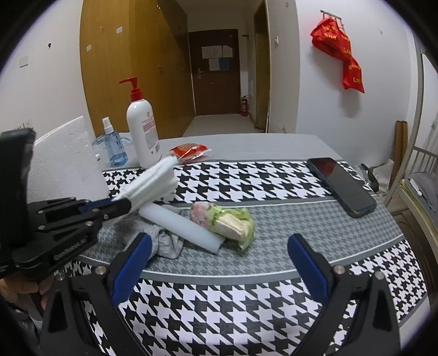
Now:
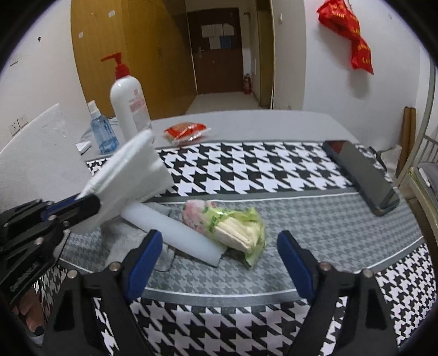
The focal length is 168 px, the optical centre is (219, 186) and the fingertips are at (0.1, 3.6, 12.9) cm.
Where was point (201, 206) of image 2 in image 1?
[206, 205]
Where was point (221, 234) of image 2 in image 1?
[221, 226]
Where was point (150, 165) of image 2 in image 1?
[169, 180]
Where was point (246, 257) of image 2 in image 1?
[240, 244]
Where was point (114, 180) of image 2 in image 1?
[144, 189]
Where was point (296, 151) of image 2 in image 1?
[283, 168]
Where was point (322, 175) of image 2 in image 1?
[304, 187]
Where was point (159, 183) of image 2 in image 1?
[171, 190]
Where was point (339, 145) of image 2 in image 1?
[321, 162]
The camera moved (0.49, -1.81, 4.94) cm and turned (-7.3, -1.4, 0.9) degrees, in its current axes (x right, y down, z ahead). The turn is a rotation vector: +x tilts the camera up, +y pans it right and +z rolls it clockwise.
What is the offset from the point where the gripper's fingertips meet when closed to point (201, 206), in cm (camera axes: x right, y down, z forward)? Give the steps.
Same point in image 1: (206, 205)
Lens distortion: small
Without the rotation = (206, 205) rotated by (7.3, 1.4, -0.9) degrees = (210, 184)
Parallax in y = 184 - 206 = -22 px
Pixels from centre = 184 - 186 = -2 px
Depth = (focal length * move down - pixels from centre * move ahead) / parallax = (168 * (-1.81) - (-2) * 4.94) / (-22) = (-304.08 - (-9.88)) / (-22) = -294.2 / (-22) = 13.4 cm
Right of the camera = (x - centre x) * depth / focal length = (201 - 219) * 13.4 / 168 = -1.4 cm
Down from the camera = (y - centre y) * depth / focal length = (206 - 186) * 13.4 / 168 = 1.6 cm
From the fingertips = (right, down, depth) - fingertips = (-1.4, 1.6, 13.4) - (0.1, 3.6, 12.9) = (-1.5, -2.0, 0.5) cm
Between the fingers? no
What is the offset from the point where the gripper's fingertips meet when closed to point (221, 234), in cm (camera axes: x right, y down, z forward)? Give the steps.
Same point in image 1: (221, 226)
Lens distortion: small
Without the rotation = (221, 226) rotated by (7.3, 1.4, -0.9) degrees = (225, 204)
Parallax in y = 204 - 234 = -30 px
Pixels from centre = 204 - 186 = 18 px
Depth = (focal length * move down - pixels from centre * move ahead) / parallax = (168 * (-1.81) - 18 * 4.94) / (-30) = (-304.08 - 88.92) / (-30) = -393 / (-30) = 13.1 cm
Right of the camera: about 0.2 cm
Down from the camera: about 3.9 cm
From the fingertips = (right, down, depth) - fingertips = (0.2, 3.9, 13.1) - (0.1, 3.6, 12.9) = (0.1, 0.3, 0.2) cm
Between the fingers? yes
